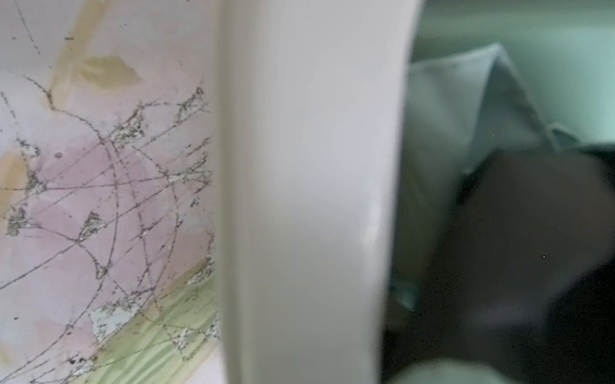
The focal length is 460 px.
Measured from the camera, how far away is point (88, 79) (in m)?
0.16

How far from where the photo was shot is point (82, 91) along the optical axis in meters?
0.16

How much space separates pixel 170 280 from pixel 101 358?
0.04 meters

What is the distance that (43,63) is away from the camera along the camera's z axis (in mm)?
153

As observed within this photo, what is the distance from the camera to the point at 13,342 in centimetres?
19.0

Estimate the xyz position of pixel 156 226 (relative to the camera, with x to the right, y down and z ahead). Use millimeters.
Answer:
(-61, 12, 188)

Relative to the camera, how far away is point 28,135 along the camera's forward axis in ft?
0.53

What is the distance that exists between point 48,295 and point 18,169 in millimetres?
51

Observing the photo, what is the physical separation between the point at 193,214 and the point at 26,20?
0.291ft

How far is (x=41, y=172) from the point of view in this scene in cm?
16.7

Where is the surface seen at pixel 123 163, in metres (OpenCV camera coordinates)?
(-0.070, -0.011, 0.174)

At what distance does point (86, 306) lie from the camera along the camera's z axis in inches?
7.58

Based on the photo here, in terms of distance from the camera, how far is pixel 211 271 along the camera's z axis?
0.20 metres

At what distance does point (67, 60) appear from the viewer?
0.508 feet

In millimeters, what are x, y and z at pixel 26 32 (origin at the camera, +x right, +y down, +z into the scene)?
(-94, -50, 148)

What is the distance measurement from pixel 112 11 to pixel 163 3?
0.057ft
